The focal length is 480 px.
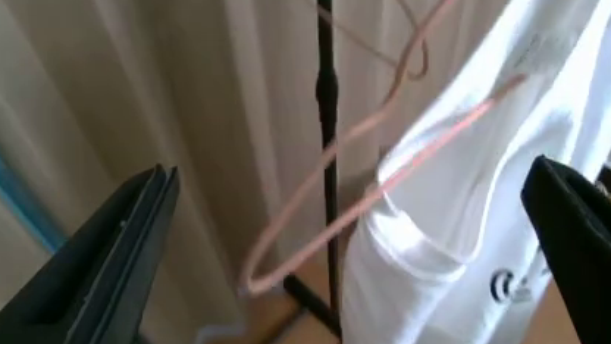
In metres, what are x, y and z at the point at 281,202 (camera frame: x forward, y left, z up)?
(1.167, 0.059, -0.074)

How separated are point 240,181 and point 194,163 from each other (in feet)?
0.474

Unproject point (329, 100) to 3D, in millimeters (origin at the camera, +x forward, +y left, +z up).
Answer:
(698, -35, 103)

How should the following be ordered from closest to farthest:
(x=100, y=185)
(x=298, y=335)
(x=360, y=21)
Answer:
1. (x=100, y=185)
2. (x=360, y=21)
3. (x=298, y=335)

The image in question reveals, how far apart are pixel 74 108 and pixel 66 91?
0.090 feet

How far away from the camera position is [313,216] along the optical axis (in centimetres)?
131.2

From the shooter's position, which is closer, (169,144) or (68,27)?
(68,27)

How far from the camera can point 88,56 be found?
2.101 feet

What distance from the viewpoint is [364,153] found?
4.253ft

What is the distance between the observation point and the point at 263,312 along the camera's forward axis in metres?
1.320

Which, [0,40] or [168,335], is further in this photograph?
[168,335]

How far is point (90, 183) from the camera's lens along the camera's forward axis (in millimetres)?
738

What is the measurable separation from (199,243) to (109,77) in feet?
1.454

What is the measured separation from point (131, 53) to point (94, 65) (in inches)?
2.11

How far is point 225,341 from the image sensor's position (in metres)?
1.267

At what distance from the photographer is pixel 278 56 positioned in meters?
0.892

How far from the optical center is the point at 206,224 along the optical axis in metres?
1.001

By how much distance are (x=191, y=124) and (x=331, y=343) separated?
2.400 ft

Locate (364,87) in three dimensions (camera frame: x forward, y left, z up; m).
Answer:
(1.120, -0.139, 0.196)

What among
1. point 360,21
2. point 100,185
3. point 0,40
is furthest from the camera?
point 360,21

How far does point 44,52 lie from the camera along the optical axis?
60.0 centimetres

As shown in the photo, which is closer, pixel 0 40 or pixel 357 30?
pixel 0 40

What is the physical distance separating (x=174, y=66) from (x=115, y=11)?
13.0cm
